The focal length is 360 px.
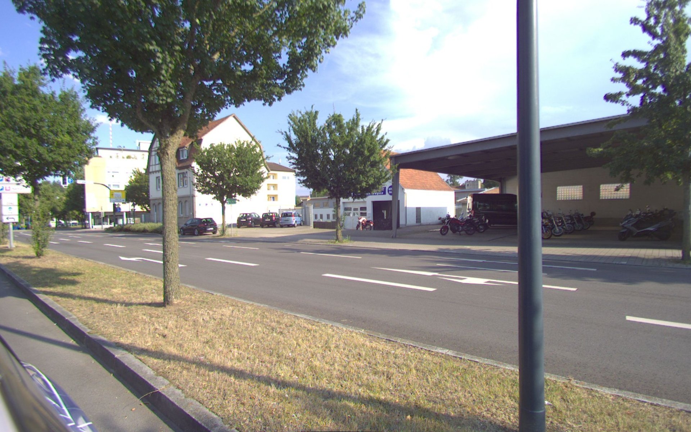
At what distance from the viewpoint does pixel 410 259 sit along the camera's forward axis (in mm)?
12314

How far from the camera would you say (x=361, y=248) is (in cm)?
1725

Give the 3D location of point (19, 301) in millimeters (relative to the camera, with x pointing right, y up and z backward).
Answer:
(-5842, -1534, -6539)

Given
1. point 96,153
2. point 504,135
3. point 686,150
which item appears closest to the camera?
point 686,150

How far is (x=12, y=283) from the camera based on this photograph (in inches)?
316

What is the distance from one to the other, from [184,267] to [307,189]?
11031 mm

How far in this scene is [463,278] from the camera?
8.41 m

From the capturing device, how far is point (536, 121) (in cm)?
195

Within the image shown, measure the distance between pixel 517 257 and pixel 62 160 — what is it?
1557 centimetres

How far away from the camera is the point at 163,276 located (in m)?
9.07

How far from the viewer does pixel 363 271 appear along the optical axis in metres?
9.54

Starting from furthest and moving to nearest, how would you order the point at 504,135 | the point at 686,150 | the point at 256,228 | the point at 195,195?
the point at 256,228, the point at 195,195, the point at 504,135, the point at 686,150

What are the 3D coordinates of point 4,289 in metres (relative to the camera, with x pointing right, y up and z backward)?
(-7.25, -1.56, -7.75)

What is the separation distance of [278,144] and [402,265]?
11964mm

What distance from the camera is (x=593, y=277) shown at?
8.36 m

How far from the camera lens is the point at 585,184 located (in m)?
31.4

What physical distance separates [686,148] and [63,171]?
19.3 meters

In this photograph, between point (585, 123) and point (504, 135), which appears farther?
point (504, 135)

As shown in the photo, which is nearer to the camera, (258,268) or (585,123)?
(258,268)

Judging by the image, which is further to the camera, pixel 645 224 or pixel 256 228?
pixel 256 228

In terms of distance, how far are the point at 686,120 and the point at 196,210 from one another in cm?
3622

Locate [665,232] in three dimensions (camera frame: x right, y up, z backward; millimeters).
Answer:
(14002, -748, -15441)

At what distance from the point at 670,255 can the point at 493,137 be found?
8.30 metres
